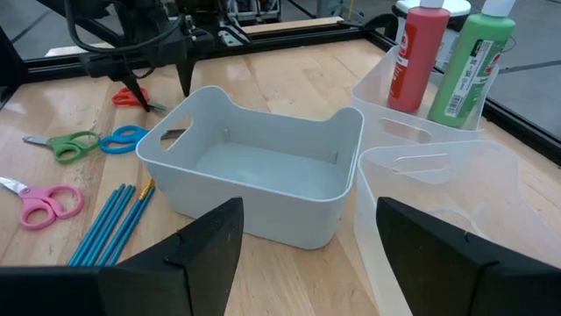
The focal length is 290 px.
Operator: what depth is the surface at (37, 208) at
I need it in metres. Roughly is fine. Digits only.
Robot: 0.30
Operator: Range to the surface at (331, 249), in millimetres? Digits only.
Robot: 264
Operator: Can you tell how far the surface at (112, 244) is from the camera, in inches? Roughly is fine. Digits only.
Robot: 11
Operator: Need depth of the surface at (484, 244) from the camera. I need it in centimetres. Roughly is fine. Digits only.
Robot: 7
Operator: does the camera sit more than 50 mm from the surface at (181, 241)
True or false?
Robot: True
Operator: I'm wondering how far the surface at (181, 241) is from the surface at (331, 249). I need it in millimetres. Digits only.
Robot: 217
